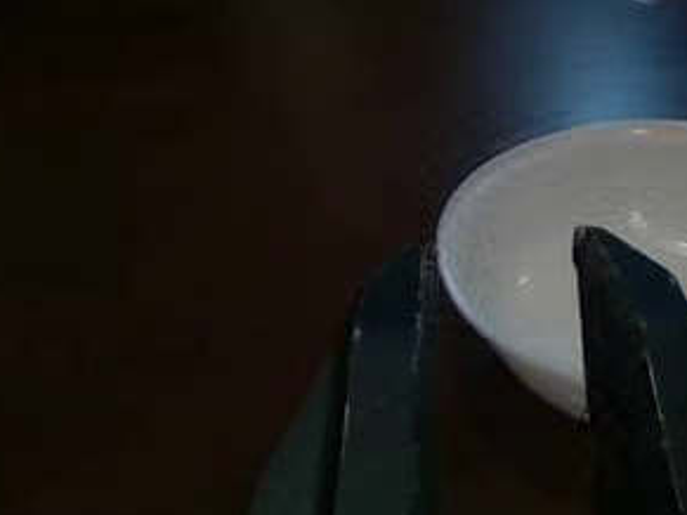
Measure how much further back the spot at (508, 223) is relative to the spot at (593, 355). A rough figure will do.
236 mm
Measure how much further back the spot at (60, 409) is relative to the spot at (614, 490). A rough figure will do.
269 mm
Measure how much further back the spot at (674, 152) is relative to the spot at (685, 442). A rough figure will do.
266 mm
Compute the depth of the spot at (126, 390) in camera coordinates. A rough figure will do.
355 mm
What's the distance between the spot at (614, 490) and the spot at (60, 409)? A rough figure will do.
297 mm
I'd like to know the distance between the spot at (674, 152) and the spot at (685, 442). A rough figure will do.
287 mm
